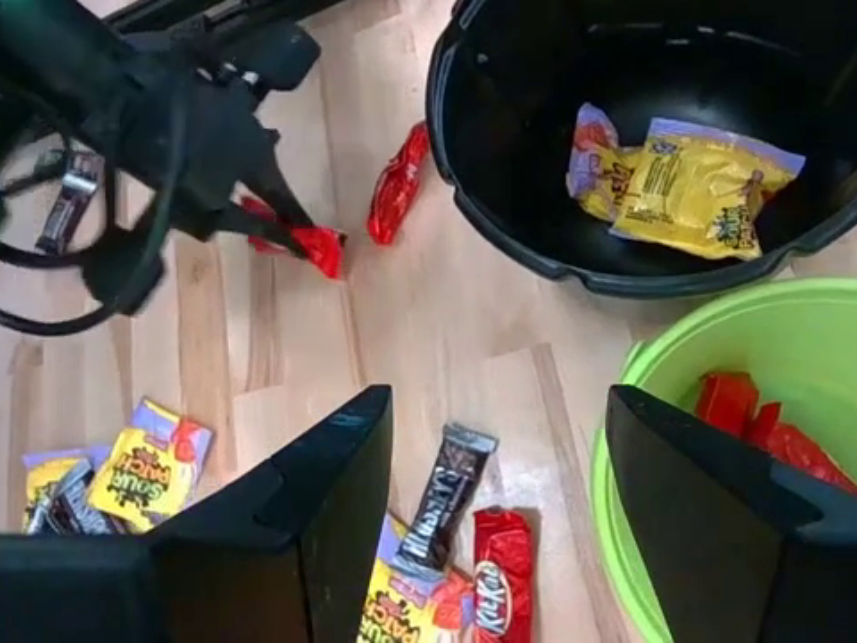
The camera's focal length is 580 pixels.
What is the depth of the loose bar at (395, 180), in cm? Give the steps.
True span ~ 2.7 cm
Endpoints: (380, 173), (419, 192)
Apparent span = sqrt((419 - 380)**2 + (192 - 173)**2) = 43 px
Depth = focal length * true span / apparent span = 580 * 2.7 / 43 = 36.4 cm
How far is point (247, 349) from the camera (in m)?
0.401
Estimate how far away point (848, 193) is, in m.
0.199
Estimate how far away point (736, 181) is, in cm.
28.9
